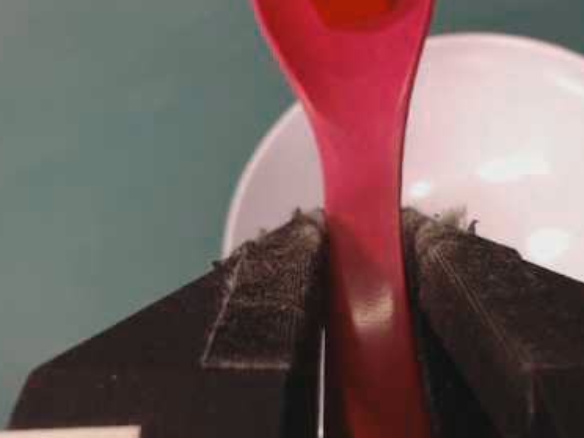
[INFO] the white bowl at pixel [539, 187] z-depth (cm): 36.0
[INFO] point [178, 165] vs point [278, 175] nearer: point [278, 175]
[INFO] point [415, 153] camera depth (cm): 37.2
[INFO] point [478, 82] depth (from camera) (cm): 35.2
[INFO] point [542, 204] or point [65, 127] farther away: point [65, 127]
